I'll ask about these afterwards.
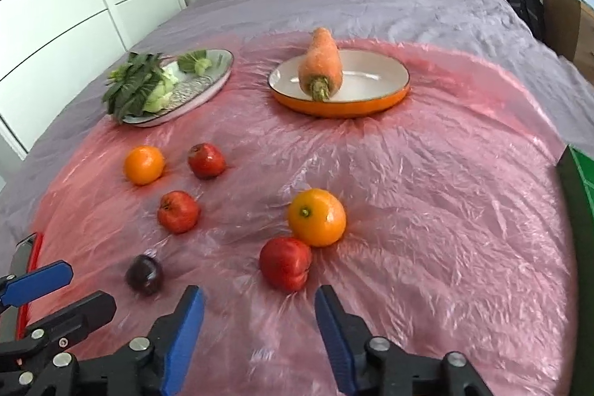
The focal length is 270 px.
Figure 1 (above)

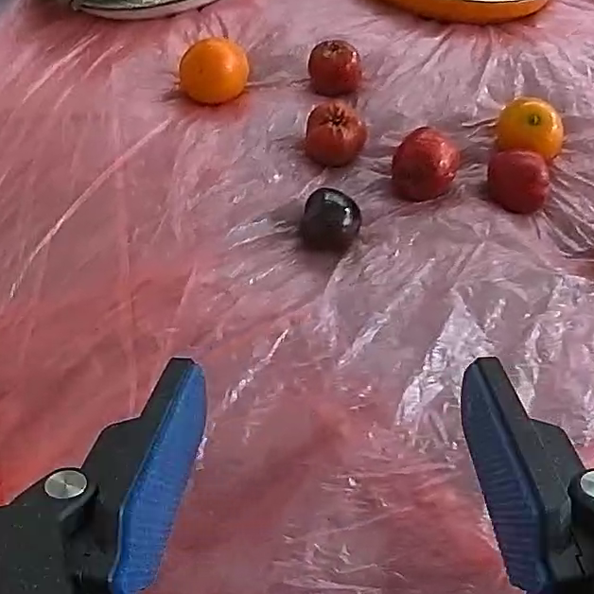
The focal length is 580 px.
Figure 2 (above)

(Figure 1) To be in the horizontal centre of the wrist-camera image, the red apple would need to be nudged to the right.
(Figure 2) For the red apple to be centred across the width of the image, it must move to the left.
